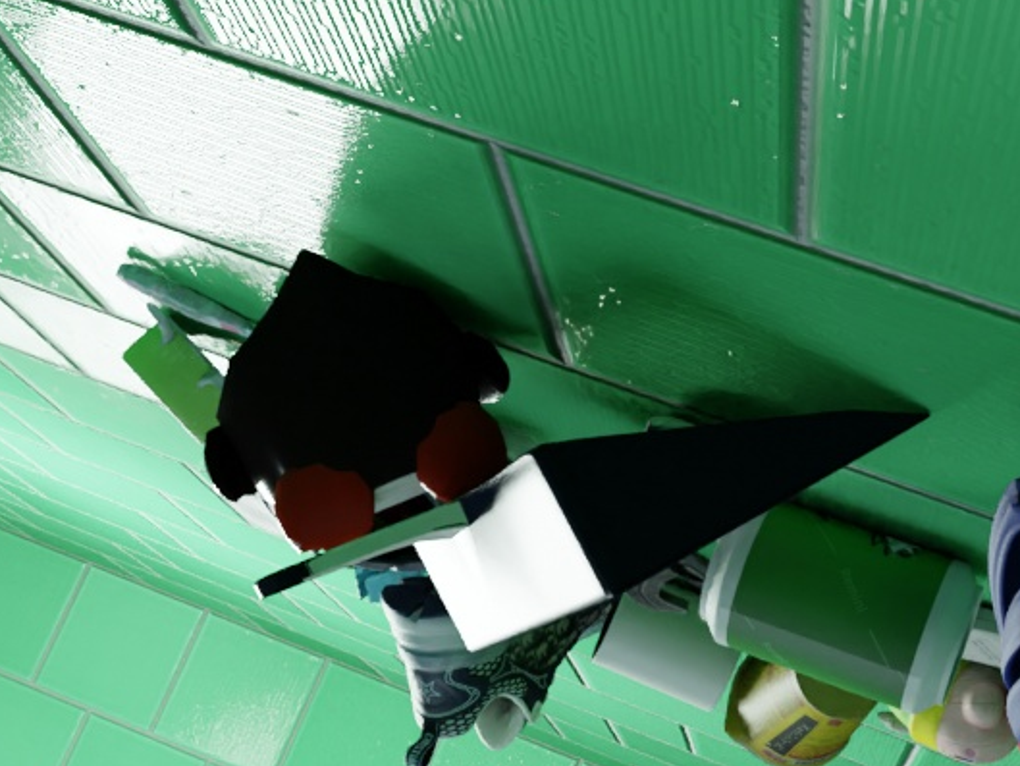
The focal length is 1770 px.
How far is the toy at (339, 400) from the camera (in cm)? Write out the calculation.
Endpoints: (267, 308), (506, 464)
Real size ≈ 15.1 cm
Apparent size = √((506 - 267)² + (464 - 308)²) = 285 px
Depth = focal length × real size / apparent size = 1770 × 15.1 / 285 = 93.8 cm
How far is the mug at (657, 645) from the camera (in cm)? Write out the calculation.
Endpoints: (609, 623), (733, 677)
Real size ≈ 10.2 cm
Apparent size = √((733 - 609)² + (677 - 623)²) = 135 px
Depth = focal length × real size / apparent size = 1770 × 10.2 / 135 = 133.7 cm
